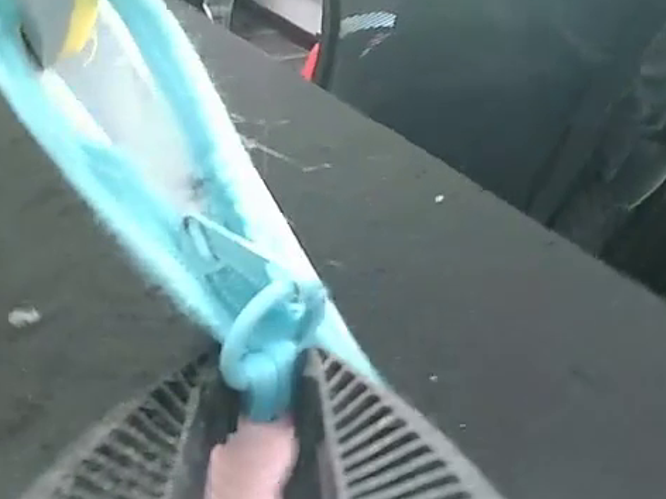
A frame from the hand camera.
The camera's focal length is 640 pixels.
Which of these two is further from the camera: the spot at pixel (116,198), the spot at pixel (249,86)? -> the spot at pixel (249,86)
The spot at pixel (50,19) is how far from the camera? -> 5.8 inches
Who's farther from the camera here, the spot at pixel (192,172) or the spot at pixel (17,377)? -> the spot at pixel (17,377)
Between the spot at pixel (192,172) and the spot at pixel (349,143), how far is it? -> 13.0 inches
